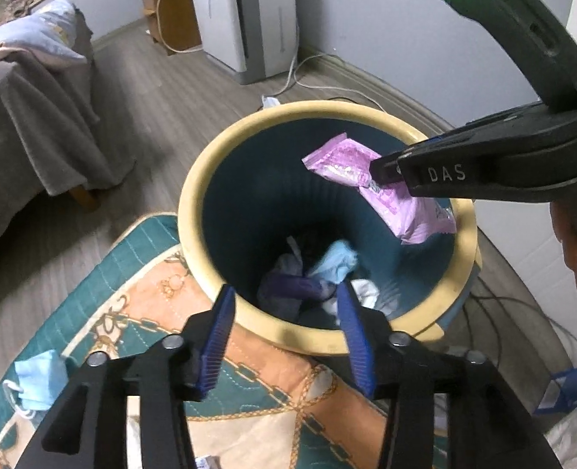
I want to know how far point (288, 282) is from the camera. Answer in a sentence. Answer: The estimated depth of point (288, 282) from the camera is 15 inches.
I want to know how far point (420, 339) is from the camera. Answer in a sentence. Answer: The estimated depth of point (420, 339) from the camera is 6 inches.
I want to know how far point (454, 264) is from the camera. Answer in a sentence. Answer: The estimated depth of point (454, 264) from the camera is 7 inches.
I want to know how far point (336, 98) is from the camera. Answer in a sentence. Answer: The estimated depth of point (336, 98) from the camera is 29 inches.
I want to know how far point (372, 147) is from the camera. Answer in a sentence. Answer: The estimated depth of point (372, 147) from the camera is 12 inches.
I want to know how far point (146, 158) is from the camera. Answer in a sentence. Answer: The estimated depth of point (146, 158) from the camera is 25 inches.
